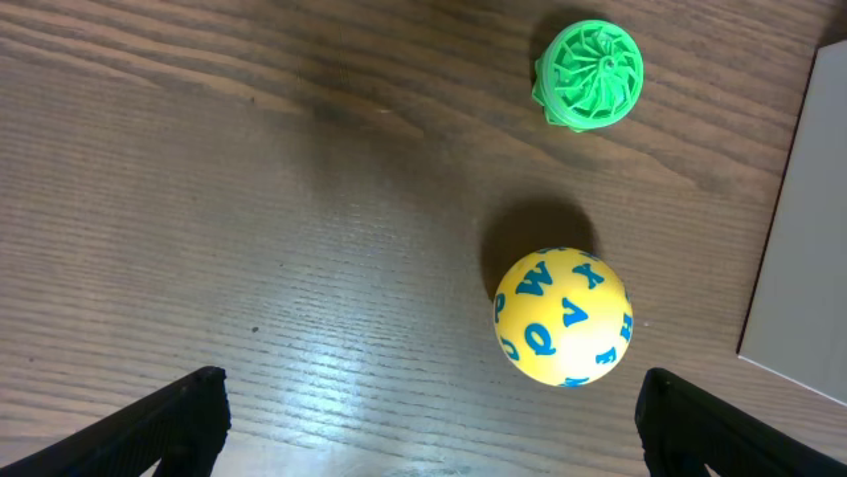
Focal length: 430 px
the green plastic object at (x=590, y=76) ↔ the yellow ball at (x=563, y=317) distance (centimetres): 11.6
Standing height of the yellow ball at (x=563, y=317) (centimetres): 6.4
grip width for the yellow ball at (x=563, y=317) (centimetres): 5.9
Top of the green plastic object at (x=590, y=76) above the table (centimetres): 2.8
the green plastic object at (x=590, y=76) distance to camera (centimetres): 20.6
